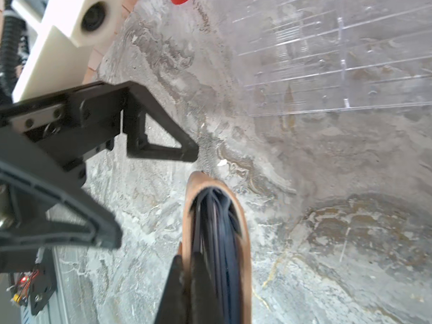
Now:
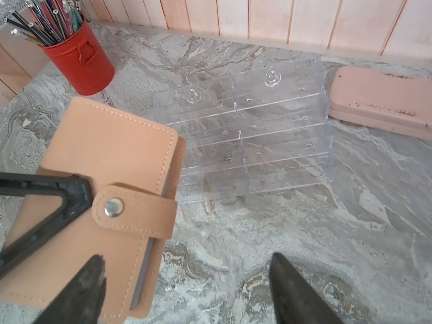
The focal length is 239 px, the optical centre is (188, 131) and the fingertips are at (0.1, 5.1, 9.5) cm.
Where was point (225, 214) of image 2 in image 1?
[306, 132]
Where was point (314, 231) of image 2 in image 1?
out of view
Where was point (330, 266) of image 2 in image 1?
out of view
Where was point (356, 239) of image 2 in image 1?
out of view
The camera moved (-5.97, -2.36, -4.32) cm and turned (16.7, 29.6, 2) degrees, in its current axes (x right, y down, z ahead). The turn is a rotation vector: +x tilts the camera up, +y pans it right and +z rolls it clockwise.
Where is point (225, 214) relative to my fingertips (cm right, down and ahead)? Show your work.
Same point in image 1: (306, 132)
Lens distortion: small
With the camera's turn undone = (306, 132) rotated by (-16.7, -29.6, -2) degrees = (176, 200)
Disparity in x = 176 - 225 = -49 px
Pixels from centre = 176 - 188 = -12 px
Depth = (focal length · move right - pixels from centre · move ahead) / disparity = (239 · (-5.97) - (-12) · (-4.32)) / (-49) = (-1426.83 - 51.84) / (-49) = -1478.67 / (-49) = 30.2 cm
Right of the camera ≈ 4.8 cm
Down from the camera ≈ 9.8 cm
Offset = (right, down, depth) - fingertips = (4.8, 9.8, 30.2) - (0.1, 5.1, 9.5) = (4.7, 4.7, 20.7) cm
Between the fingers? no
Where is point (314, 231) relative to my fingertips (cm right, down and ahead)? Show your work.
Same point in image 1: out of view, so can't triangulate
Estimated depth ≈ 26.8 cm
Right of the camera ≈ 14.3 cm
Down from the camera ≈ 10.5 cm
Offset = (right, down, depth) - fingertips = (14.3, 10.5, 26.8) - (0.1, 5.1, 9.5) = (14.2, 5.4, 17.3) cm
Between the fingers? no
